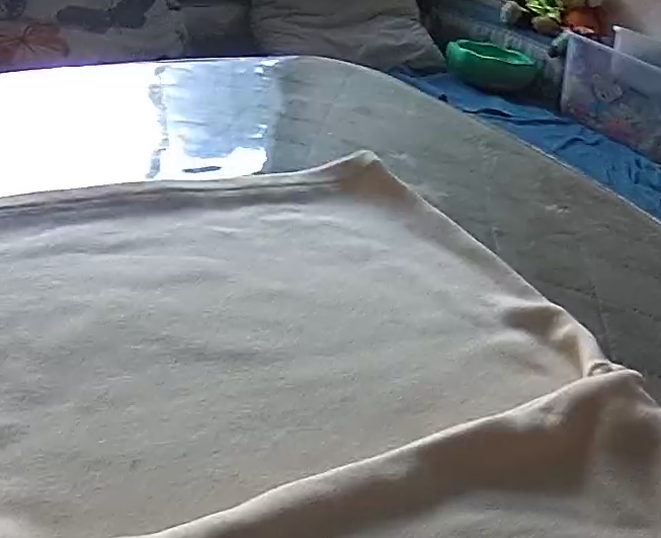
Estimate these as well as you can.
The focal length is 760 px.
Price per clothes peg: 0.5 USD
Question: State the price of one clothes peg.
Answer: 0.5 USD

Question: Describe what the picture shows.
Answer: A cream piece of fabric lies partly folded on a shiny table, with a green bowl, blue cloth and clear plastic bin in the background.

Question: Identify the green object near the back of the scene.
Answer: A green plastic bowl or basin

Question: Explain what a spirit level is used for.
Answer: A spirit level is used to check whether a surface is perfectly horizontal or vertical.

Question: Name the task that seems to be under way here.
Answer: Folding or spreading out cloth

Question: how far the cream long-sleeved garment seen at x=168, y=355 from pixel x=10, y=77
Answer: 14.8 inches.

